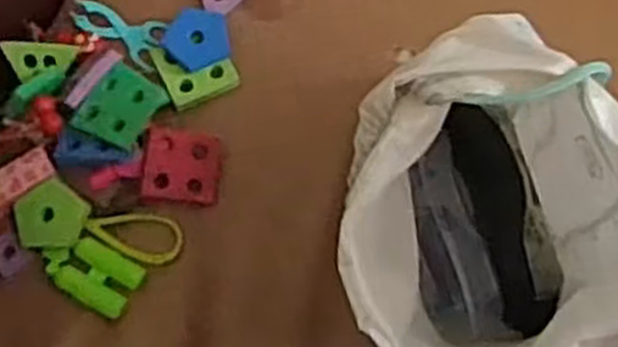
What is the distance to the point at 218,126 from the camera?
702 mm

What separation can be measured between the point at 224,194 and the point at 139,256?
0.074 metres

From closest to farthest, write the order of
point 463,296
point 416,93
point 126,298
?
point 416,93 → point 463,296 → point 126,298

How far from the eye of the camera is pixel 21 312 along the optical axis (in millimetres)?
665

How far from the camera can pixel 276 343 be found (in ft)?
2.207

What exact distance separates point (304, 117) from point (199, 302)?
0.156m

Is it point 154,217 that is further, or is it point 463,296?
point 154,217

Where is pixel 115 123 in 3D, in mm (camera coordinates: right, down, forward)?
(-136, -35, 673)

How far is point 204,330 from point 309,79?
0.201 metres

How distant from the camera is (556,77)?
0.465 m

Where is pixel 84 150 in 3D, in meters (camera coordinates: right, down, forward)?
(-0.158, -0.016, 0.677)

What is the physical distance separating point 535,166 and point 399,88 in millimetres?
162

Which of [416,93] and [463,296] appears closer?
[416,93]

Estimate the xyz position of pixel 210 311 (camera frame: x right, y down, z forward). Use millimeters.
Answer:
(-69, 97, 673)

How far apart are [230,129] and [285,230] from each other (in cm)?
8.5

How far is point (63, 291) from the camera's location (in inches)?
26.32

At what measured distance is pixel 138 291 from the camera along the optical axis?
67.3cm

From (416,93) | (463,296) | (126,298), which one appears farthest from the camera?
(126,298)

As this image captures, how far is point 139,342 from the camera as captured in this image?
2.184 feet

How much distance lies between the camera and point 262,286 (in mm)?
683

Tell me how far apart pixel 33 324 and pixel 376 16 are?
0.337 meters

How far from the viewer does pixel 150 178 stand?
681mm
